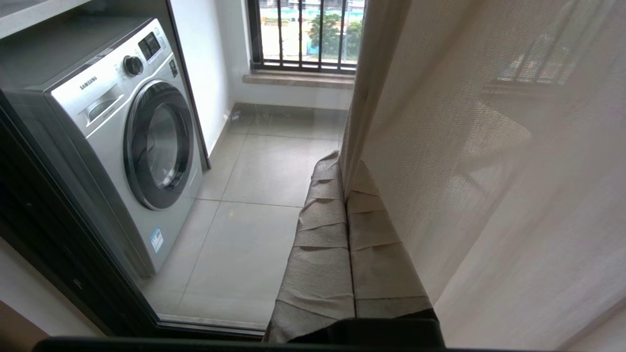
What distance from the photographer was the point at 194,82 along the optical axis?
1.474m

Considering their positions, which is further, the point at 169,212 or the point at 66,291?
the point at 169,212

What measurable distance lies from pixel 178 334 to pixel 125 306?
20.1cm

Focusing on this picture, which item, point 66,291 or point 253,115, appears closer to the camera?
point 66,291

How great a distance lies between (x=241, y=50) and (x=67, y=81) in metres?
1.245

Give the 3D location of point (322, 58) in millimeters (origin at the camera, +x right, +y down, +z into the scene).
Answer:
(47, -784, 2019)

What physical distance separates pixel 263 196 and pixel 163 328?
2.389 feet

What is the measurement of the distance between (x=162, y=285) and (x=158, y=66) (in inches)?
32.64

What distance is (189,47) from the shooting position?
1.408 metres

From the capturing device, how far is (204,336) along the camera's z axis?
3.409 ft

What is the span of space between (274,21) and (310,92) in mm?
468

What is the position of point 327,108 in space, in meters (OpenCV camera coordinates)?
(0.088, -0.486, 2.123)

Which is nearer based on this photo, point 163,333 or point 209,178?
point 163,333

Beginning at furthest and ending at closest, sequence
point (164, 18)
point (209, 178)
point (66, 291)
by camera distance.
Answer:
1. point (209, 178)
2. point (164, 18)
3. point (66, 291)

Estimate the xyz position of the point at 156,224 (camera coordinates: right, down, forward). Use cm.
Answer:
(-58.3, 15.7, 116.2)

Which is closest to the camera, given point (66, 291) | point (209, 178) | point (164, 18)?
point (66, 291)

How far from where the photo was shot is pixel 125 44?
3.124ft

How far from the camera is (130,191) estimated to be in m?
0.994

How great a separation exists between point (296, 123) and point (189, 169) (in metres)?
0.844

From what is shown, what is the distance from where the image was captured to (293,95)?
2.065 m

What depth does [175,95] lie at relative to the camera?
120.8 centimetres

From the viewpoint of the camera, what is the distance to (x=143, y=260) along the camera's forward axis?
1.143m

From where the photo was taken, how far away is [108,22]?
1.050m
